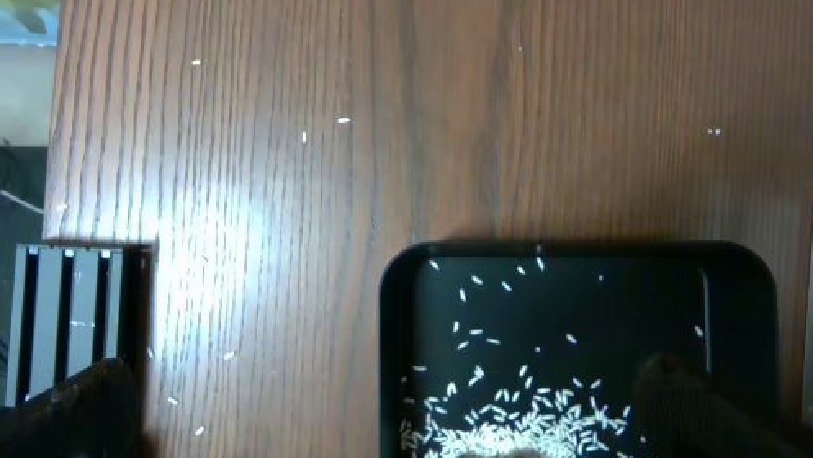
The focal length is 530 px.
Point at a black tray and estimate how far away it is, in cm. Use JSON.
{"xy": [620, 295], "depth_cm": 28.6}
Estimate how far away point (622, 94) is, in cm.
29.3
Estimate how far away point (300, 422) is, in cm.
29.3
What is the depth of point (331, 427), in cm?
29.2
